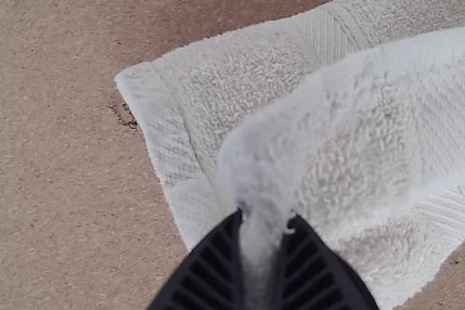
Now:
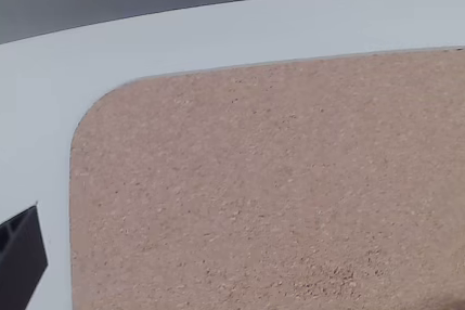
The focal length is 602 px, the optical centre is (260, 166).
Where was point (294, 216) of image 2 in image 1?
out of view
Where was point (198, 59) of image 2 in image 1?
out of view
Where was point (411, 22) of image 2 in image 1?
out of view
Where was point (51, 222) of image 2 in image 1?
out of view
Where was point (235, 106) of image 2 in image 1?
out of view
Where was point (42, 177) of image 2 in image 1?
out of view
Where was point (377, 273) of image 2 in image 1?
out of view
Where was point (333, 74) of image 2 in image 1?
out of view
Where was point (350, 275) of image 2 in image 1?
out of view
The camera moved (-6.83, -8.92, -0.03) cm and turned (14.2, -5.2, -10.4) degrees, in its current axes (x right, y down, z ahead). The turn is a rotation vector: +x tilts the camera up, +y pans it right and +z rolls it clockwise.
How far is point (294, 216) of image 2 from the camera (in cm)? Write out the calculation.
Match in image 1: out of view, so can't triangulate
Depth by eye ≈ 28.8 cm
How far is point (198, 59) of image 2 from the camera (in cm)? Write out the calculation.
Match in image 1: out of view, so can't triangulate
Depth by eye ≈ 32.5 cm
